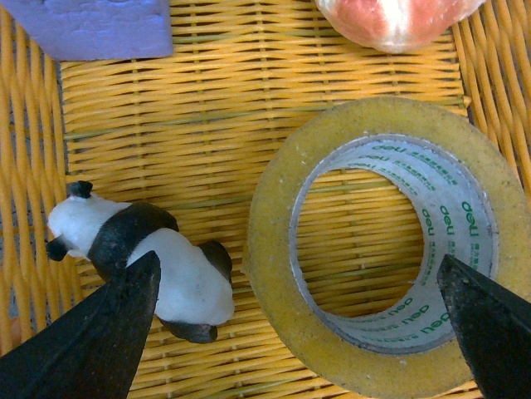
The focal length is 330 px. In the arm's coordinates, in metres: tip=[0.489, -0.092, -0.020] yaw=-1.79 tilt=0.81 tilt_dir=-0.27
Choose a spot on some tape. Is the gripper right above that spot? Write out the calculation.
Tape: pixel (274, 250)
Going straight down, the gripper lands at: (291, 268)
Gap right in the picture ≈ -0.006 m
Gap up in the picture ≈ 0.006 m
Picture right, in the arm's axes = (cos(yaw), sin(yaw)) = (cos(-1.79), sin(-1.79)) = (-0.217, -0.976)
Picture up, in the arm's axes = (-sin(yaw), cos(yaw)) = (0.976, -0.217)
Move = gap right × picture right + gap up × picture up = -0.006 × (-0.217, -0.976) + 0.006 × (0.976, -0.217) = (0.007, 0.005) m
Target = tip + move = (0.489, -0.092) + (0.007, 0.005) = (0.496, -0.087) m
Length of the move = √(0.007² + 0.005²) = 0.009 m
Lined up (within 0.02 m)? 0.009 < 0.02, so yes
